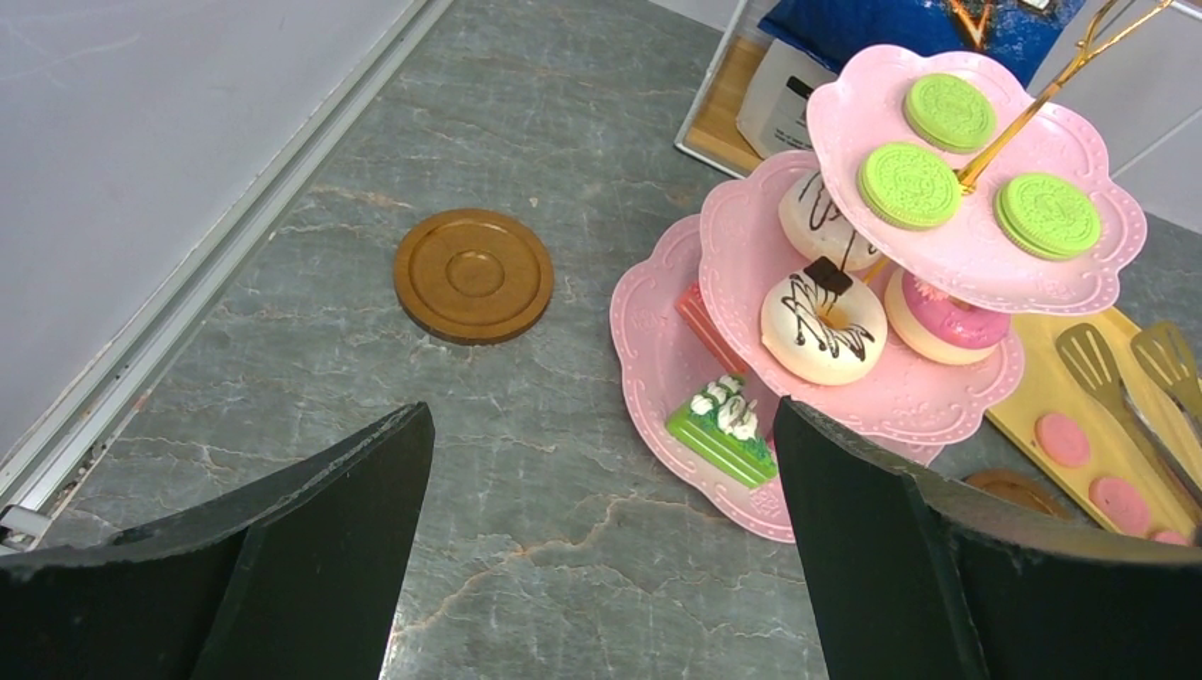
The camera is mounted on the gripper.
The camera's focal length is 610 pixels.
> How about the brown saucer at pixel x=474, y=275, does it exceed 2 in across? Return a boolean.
true
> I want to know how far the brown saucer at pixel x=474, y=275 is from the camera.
42.9 cm
